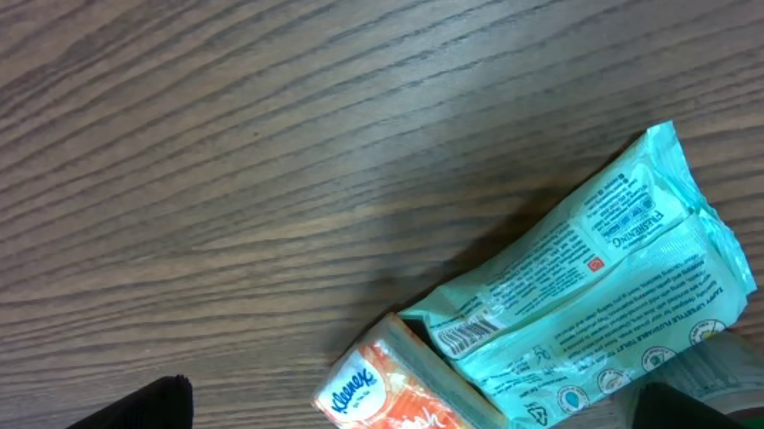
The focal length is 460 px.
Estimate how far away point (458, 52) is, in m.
0.181
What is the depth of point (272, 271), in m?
0.218
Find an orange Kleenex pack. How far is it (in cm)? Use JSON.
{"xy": [396, 399], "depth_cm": 19.2}
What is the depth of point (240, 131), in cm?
20.2
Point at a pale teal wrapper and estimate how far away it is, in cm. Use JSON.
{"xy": [622, 281], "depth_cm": 17.2}
